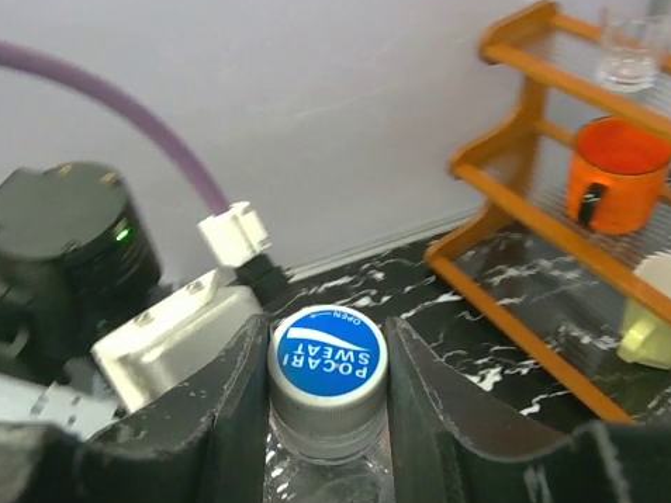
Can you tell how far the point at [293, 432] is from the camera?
12.9 centimeters
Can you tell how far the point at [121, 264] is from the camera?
23.3 centimeters
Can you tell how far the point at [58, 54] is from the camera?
55.4 centimeters
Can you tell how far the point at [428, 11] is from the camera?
63.3 centimeters
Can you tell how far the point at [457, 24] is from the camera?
65.5 centimeters
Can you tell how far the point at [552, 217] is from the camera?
61.6 centimeters
